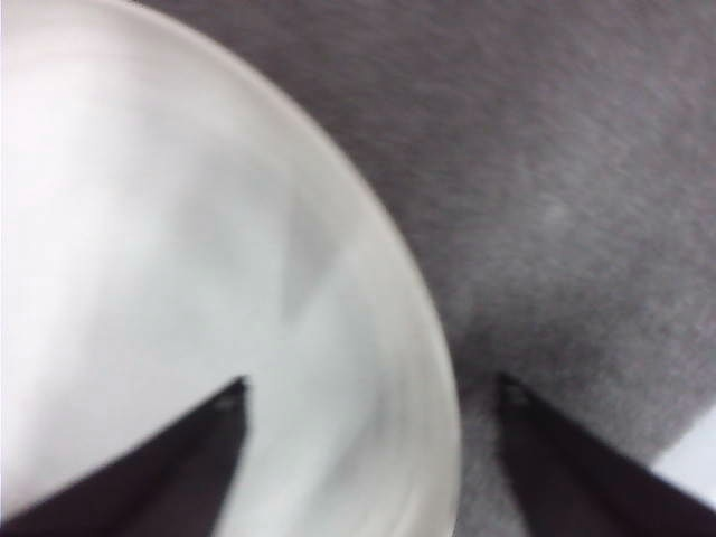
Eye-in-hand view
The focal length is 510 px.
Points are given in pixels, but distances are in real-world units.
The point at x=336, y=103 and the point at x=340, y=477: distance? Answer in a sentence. The distance is about 10.2 cm.
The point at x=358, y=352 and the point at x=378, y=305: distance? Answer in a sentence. The distance is about 1.5 cm.
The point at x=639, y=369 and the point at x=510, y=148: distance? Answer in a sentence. The distance is about 6.0 cm.
